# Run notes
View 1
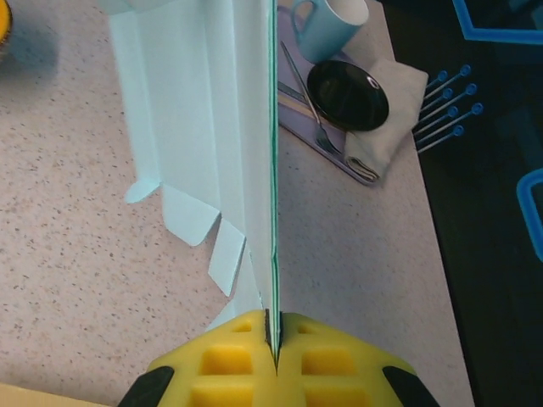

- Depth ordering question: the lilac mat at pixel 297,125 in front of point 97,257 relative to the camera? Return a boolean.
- false
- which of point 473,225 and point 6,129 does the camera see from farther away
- point 473,225
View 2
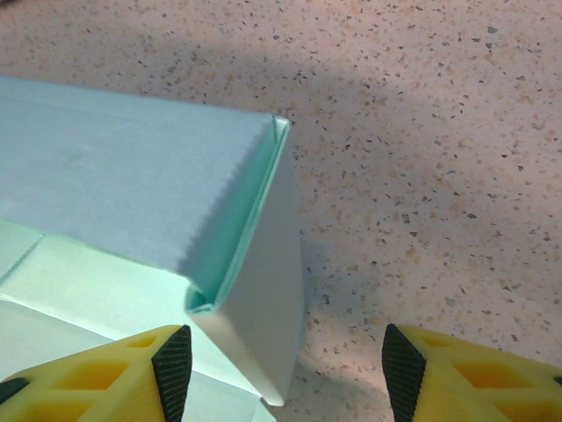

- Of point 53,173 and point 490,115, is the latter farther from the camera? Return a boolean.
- true
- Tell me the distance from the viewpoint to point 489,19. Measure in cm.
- 17 centimeters
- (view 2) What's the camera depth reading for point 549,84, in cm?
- 16 centimeters
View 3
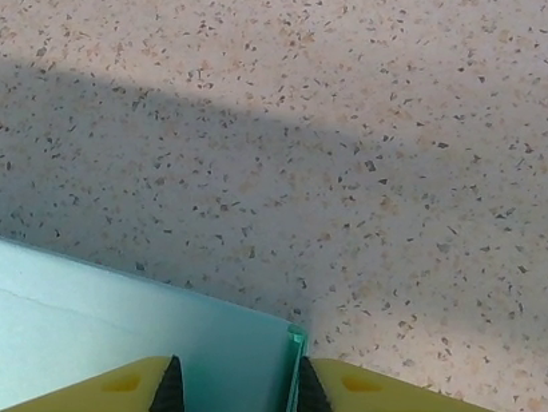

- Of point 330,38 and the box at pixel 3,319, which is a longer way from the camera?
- point 330,38
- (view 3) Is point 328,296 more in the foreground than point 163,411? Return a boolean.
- false
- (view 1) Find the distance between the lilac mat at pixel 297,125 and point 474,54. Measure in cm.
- 32 centimeters
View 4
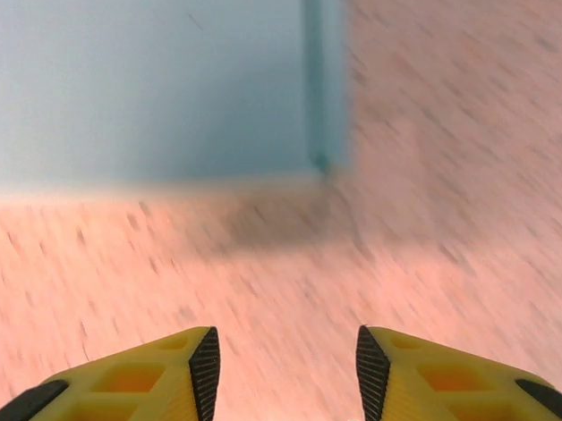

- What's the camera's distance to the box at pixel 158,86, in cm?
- 8 centimeters
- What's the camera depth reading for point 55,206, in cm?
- 13 centimeters
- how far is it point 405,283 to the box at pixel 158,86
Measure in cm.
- 10 centimeters
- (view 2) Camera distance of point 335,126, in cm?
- 17 centimeters
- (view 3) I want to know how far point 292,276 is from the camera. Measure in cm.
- 20 centimeters
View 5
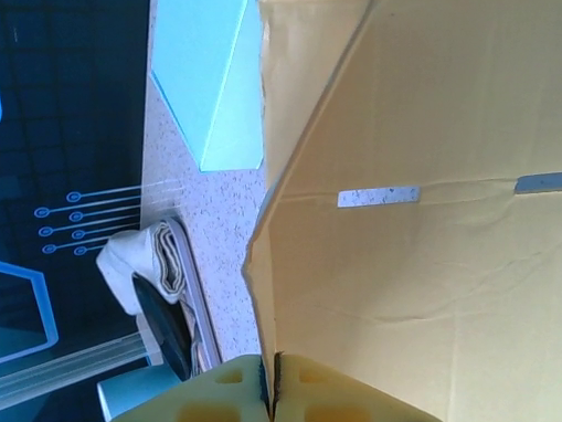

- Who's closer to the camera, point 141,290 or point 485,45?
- point 485,45
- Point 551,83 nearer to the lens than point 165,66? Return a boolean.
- true
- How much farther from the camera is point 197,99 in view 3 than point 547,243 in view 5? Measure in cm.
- 7 centimeters
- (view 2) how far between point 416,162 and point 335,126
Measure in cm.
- 4 centimeters
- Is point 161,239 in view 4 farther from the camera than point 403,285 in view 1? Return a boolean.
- false
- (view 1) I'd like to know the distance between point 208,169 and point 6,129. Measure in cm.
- 27 centimeters
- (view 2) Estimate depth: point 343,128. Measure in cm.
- 17 centimeters
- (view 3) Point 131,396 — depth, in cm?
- 7 centimeters
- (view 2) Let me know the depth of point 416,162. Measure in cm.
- 16 centimeters
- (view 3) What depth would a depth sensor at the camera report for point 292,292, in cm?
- 20 centimeters
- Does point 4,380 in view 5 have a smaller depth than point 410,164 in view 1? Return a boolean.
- false
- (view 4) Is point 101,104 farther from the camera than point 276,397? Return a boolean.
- false
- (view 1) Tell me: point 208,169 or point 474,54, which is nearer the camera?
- point 208,169
